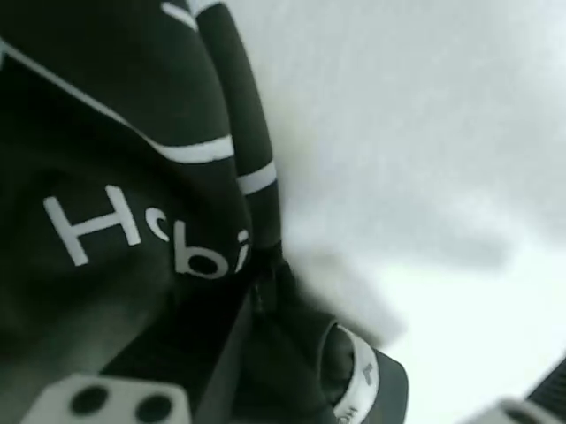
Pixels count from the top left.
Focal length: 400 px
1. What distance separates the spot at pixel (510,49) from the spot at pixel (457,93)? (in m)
0.014m
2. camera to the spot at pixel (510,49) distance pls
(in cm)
9.2cm
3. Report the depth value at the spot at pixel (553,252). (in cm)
11.7cm
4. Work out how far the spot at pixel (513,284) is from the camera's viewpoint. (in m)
0.124m
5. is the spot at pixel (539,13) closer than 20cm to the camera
yes
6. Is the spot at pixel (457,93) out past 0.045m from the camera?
yes
